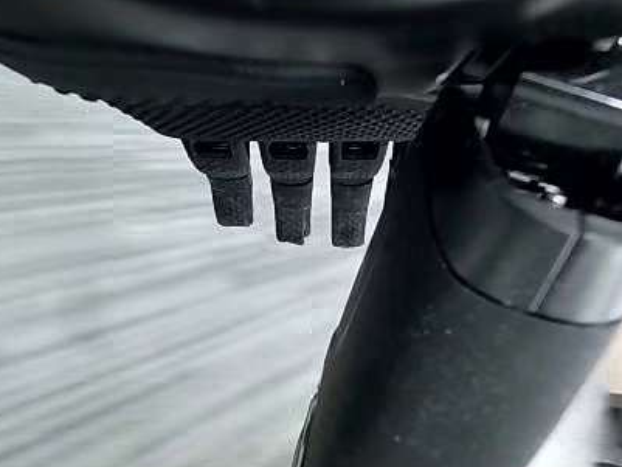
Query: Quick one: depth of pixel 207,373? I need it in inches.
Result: 33.3 inches.
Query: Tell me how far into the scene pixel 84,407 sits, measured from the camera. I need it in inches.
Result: 27.3 inches.
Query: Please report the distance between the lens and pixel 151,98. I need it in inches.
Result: 2.5 inches.
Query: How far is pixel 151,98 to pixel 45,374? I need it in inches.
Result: 28.1 inches.
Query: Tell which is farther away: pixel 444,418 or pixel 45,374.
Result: Pixel 45,374.
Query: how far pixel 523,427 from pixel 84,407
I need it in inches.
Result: 29.6 inches.
